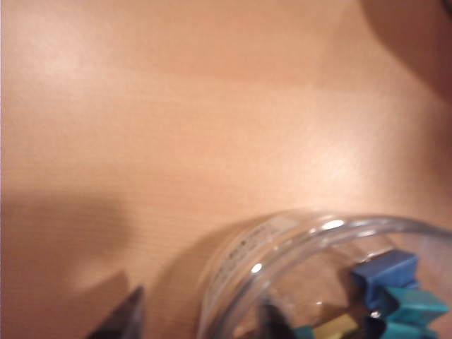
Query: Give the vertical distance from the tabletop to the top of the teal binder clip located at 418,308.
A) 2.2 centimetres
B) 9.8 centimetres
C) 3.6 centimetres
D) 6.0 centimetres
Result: A
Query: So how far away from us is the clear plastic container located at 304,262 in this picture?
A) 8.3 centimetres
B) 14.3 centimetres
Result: B
